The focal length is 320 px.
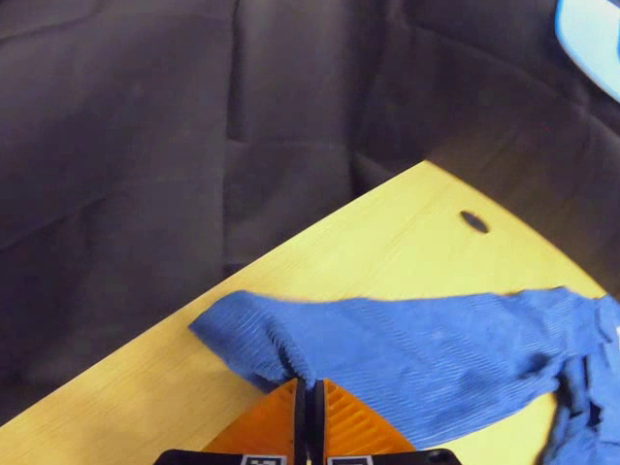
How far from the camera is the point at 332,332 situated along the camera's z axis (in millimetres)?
202

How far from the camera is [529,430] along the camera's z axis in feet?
0.53

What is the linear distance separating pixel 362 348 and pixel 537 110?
0.43 meters

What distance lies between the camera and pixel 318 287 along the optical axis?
25.0 centimetres

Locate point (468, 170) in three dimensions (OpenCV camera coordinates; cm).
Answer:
(25.1, -12.1, 44.4)

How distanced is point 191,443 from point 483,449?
0.21 meters

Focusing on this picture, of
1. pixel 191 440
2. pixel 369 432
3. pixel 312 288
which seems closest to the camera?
pixel 369 432

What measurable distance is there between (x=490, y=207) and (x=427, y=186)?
11.9 centimetres

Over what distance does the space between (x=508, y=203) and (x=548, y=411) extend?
0.36m

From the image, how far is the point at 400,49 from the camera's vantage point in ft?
1.28

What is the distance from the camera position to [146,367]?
165mm

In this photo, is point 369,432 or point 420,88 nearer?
point 369,432

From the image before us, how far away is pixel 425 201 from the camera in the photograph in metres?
0.40

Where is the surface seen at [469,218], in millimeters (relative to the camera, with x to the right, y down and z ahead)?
(219, -28, 389)

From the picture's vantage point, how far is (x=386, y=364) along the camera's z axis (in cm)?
19.2

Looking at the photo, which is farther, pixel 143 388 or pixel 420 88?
pixel 420 88

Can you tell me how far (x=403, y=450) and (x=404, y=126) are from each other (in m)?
0.50

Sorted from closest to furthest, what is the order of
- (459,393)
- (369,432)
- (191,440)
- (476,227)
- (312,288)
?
(369,432) < (191,440) < (459,393) < (312,288) < (476,227)

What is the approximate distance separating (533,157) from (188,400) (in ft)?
1.70

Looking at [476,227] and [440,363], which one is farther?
[476,227]

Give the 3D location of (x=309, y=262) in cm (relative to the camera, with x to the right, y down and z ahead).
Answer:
(-0.1, 3.0, 27.1)

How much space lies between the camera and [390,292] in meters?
0.26

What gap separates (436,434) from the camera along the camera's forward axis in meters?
0.15
